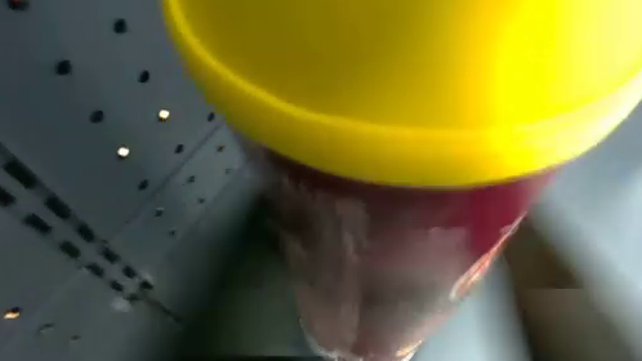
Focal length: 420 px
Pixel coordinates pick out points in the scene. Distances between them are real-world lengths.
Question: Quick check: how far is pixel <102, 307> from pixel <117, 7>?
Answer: The actual distance between pixel <102, 307> and pixel <117, 7> is close to 0.149 m.

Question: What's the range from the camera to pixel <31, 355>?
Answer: The z-distance from the camera to pixel <31, 355> is 0.202 m.

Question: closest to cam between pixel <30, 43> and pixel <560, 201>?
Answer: Looking at pixel <30, 43> and pixel <560, 201>, the camera sits closer to pixel <30, 43>.

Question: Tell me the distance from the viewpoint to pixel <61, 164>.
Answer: Pixel <61, 164> is at a depth of 0.172 m.

